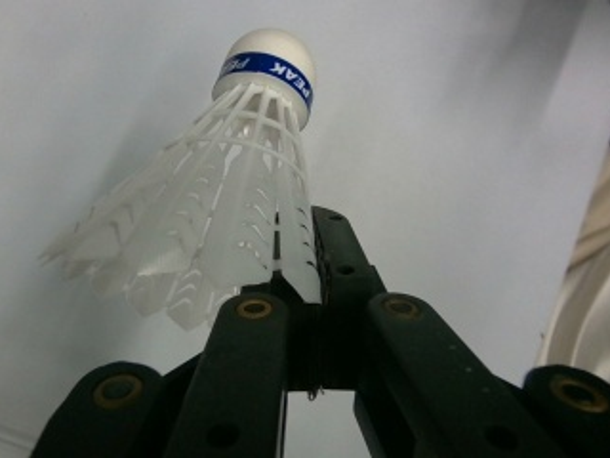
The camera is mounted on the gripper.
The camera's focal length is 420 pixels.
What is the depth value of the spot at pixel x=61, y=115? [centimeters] 20.2
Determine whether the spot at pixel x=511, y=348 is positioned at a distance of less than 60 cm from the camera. Yes.
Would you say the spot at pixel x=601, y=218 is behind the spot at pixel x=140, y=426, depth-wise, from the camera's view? Yes.
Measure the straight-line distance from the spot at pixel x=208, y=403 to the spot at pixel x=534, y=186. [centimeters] 27.5
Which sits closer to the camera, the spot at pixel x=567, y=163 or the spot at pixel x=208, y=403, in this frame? spot at pixel x=208, y=403
